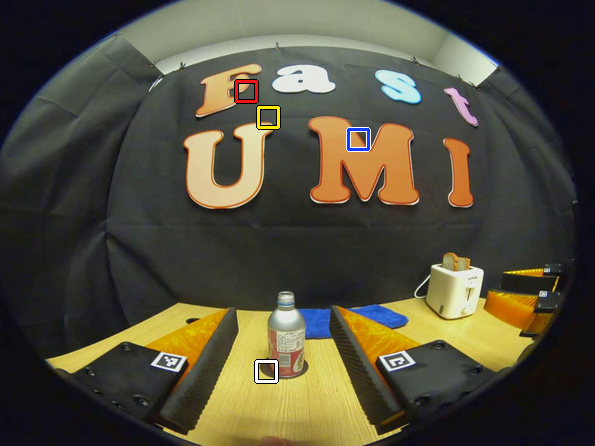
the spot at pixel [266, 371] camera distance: 11.7 inches
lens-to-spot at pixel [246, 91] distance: 21.7 inches
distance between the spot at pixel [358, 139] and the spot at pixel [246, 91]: 17.4 inches
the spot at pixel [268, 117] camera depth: 22.1 inches
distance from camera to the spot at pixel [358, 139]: 22.3 inches
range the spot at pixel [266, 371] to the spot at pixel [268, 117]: 31.0 inches
